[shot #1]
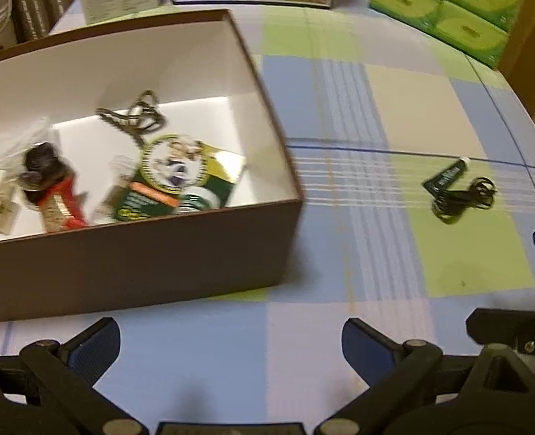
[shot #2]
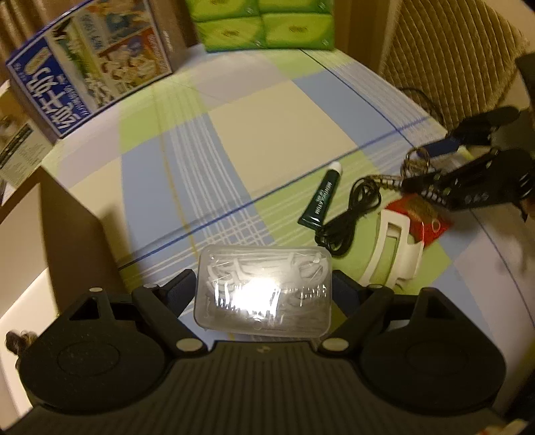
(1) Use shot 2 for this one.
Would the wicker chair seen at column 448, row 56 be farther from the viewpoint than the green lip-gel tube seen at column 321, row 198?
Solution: yep
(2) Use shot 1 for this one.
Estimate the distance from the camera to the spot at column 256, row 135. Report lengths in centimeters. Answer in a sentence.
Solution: The image puts the spot at column 256, row 135 at a depth of 29.8 cm.
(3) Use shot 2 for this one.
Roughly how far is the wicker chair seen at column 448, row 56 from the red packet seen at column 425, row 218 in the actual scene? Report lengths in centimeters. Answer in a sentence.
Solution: From the wicker chair seen at column 448, row 56 to the red packet seen at column 425, row 218 it is 66.8 cm.
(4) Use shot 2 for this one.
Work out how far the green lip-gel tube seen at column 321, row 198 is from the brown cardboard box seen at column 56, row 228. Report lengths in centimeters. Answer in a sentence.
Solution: The segment joining the green lip-gel tube seen at column 321, row 198 and the brown cardboard box seen at column 56, row 228 has a length of 24.8 cm.
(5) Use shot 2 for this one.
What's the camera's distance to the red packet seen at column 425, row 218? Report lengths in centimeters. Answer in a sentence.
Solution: The red packet seen at column 425, row 218 appears at a camera distance of 20.1 cm.
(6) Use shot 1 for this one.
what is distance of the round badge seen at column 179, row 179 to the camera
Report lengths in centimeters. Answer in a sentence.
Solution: From where the picture was taken, the round badge seen at column 179, row 179 is about 33.1 cm away.
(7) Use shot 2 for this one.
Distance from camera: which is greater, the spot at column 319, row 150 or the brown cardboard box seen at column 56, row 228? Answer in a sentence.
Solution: Comparing the brown cardboard box seen at column 56, row 228 and the spot at column 319, row 150, the more distant object is the spot at column 319, row 150.
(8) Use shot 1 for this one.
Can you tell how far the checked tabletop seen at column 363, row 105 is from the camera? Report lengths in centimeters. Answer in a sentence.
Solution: The checked tabletop seen at column 363, row 105 appears at a camera distance of 44.2 cm.
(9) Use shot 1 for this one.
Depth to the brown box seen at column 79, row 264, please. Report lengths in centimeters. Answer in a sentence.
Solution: The camera sees the brown box seen at column 79, row 264 at a depth of 20.7 cm.
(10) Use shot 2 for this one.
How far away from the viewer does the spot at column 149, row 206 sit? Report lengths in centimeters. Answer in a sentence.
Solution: Relative to the camera, the spot at column 149, row 206 sits at a depth of 27.2 cm.
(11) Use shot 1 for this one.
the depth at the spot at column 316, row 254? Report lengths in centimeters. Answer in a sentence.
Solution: The distance from the camera to the spot at column 316, row 254 comes out to 32.0 cm.
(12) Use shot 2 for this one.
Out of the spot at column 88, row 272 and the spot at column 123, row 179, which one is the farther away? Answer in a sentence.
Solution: Of the spot at column 88, row 272 and the spot at column 123, row 179, the one farther from the camera is the spot at column 123, row 179.
